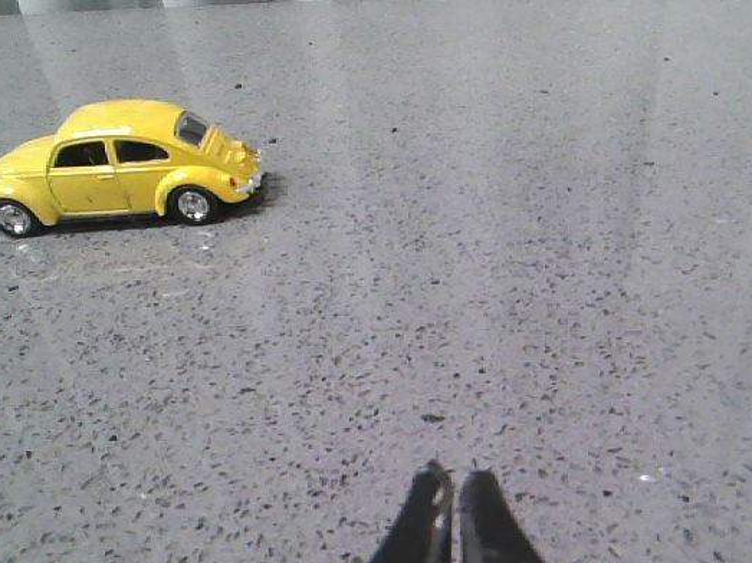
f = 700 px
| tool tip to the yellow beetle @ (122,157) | 8.7 in. |
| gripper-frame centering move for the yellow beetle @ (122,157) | 4.8 in left; 1.5 in up. |
